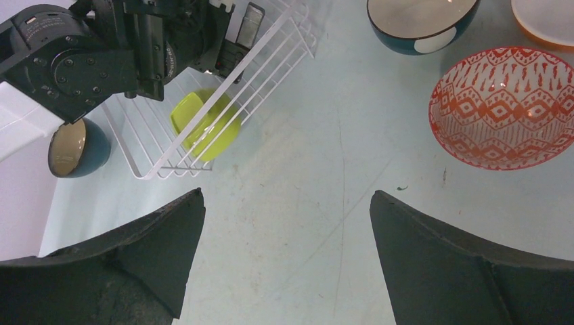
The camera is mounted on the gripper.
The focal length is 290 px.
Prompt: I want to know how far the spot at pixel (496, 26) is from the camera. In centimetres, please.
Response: 32.4 centimetres

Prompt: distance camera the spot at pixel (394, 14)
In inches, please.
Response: 13.9 inches

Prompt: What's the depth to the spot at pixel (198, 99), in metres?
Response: 0.413 metres

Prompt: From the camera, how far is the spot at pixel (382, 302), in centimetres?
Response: 31.8 centimetres

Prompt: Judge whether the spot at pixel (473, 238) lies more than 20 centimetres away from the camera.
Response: no

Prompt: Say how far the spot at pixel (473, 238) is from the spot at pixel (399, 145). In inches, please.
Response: 10.8 inches

